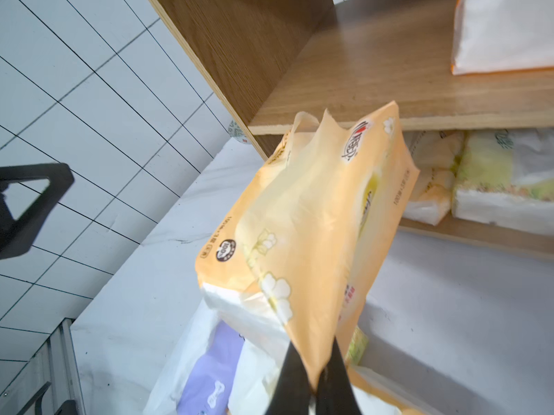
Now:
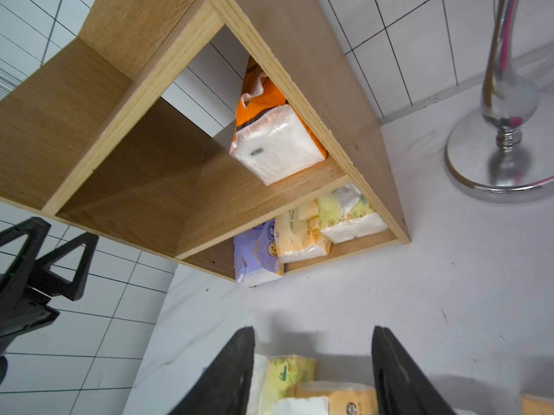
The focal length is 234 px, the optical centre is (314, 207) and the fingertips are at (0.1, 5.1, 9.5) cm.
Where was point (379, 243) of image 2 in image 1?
[529, 249]
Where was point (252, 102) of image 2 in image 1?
out of view
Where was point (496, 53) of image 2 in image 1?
out of view
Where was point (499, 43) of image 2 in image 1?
out of view
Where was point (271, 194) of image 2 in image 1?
[445, 91]
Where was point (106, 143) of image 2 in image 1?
out of view
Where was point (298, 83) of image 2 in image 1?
out of view
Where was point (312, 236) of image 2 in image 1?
[435, 192]
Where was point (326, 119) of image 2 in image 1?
out of view
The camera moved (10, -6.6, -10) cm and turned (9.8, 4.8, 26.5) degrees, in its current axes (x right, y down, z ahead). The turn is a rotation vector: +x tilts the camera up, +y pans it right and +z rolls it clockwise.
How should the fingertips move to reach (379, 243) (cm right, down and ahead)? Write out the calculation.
Match in image 1: (529, 249)
Lens distortion: small
Without the rotation = (529, 249) rotated by (-9.8, -4.8, -26.5) degrees = (503, 194)
Parallax in x = 503 - 379 = 124 px
Pixels from centre = 503 - 314 = 189 px
Depth = (focal length × move right - pixels from centre × move ahead) / parallax = (234 × 10 - 189 × (-10)) / 124 = (2340 - (-1890)) / 124 = 4230 / 124 = 34.1 cm
Right of the camera ≈ 9.4 cm
Down from the camera ≈ 4.9 cm
From the fingertips = (right, down, depth) - fingertips = (9.4, 4.9, 34.1) - (0.1, 5.1, 9.5) = (9.3, -0.2, 24.6) cm
Between the fingers? no
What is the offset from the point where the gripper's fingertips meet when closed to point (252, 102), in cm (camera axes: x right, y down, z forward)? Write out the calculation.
Match in image 1: out of view, so can't triangulate
Depth ≈ 23.0 cm
Right of the camera ≈ -6.1 cm
Down from the camera ≈ -9.6 cm
From the fingertips = (right, down, depth) - fingertips = (-6.1, -9.6, 23.0) - (0.1, 5.1, 9.5) = (-6.2, -14.7, 13.5) cm
Between the fingers? no
